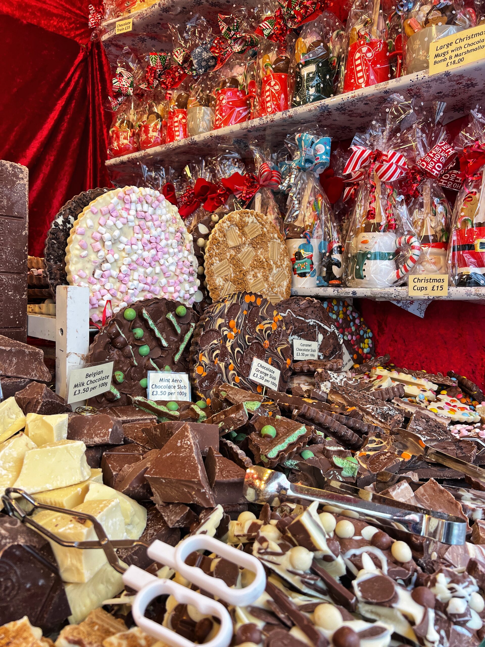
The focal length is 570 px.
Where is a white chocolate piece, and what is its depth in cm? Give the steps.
Position in the image: (82, 532)
Endpoints: (59, 571), (111, 499)
Apparent size = sqrt((111 - 59)^2 + (571 - 499)^2) = 89 px
Physical size: about 7.7 cm
Depth = focal length * physical size / apparent size = 570 * 7.7 / 89 = 49.3 cm
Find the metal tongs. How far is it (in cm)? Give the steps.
Position in the image: (356, 504)
Endpoints: (246, 479), (465, 531)
Apparent size = sqrt((465 - 246)^2 + (531 - 479)^2) = 225 px
Physical size: about 21.9 cm
Depth = focal length * physical size / apparent size = 570 * 21.9 / 225 = 55.5 cm
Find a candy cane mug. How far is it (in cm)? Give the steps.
Position in the image: (380, 259)
Endpoints: (348, 271), (420, 244)
Apparent size = sqrt((420 - 348)^2 + (271 - 244)^2) = 77 px
Physical size: about 13.8 cm
Depth = focal length * physical size / apparent size = 570 * 13.8 / 77 = 102.2 cm
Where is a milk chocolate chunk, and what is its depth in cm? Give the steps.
Position in the image: (179, 472)
Endpoints: (174, 433), (184, 503)
Apparent size = sqrt((184 - 174)^2 + (503 - 433)^2) = 71 px
Physical size: about 6.8 cm
Depth = focal length * physical size / apparent size = 570 * 6.8 / 71 = 54.6 cm
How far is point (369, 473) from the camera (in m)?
0.66
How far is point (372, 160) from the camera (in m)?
1.05
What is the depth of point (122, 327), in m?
0.88
